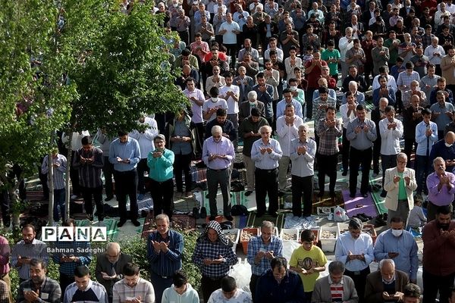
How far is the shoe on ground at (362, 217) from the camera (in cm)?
1706.2
